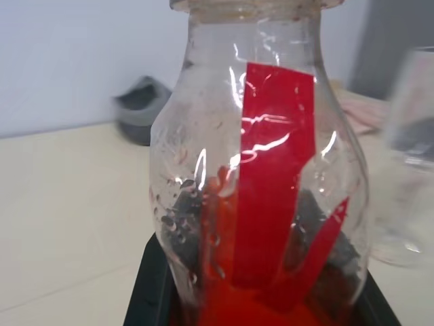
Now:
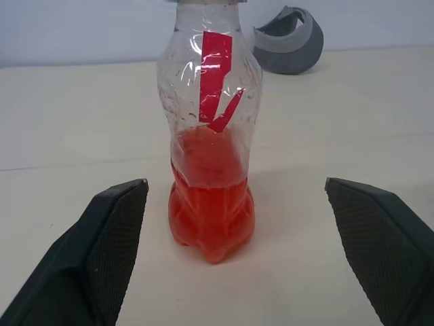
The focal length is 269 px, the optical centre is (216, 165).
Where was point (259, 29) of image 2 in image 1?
[119, 100]
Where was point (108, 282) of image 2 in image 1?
on the gripper
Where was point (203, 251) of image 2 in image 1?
out of view
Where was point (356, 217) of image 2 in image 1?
on the gripper
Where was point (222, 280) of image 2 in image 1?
out of view
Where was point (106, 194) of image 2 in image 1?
on the gripper
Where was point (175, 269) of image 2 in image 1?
out of view
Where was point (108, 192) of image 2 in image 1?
on the gripper
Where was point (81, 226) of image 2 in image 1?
on the gripper
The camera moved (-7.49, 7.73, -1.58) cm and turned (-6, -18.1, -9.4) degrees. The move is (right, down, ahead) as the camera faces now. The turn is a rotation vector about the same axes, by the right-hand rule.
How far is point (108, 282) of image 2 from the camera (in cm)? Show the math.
In image 1: it moves with the camera, so can't triangulate
Estimated depth ≈ 6.7 cm
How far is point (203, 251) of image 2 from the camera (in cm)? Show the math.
In image 1: out of view, so can't triangulate
Estimated depth ≈ 16.2 cm
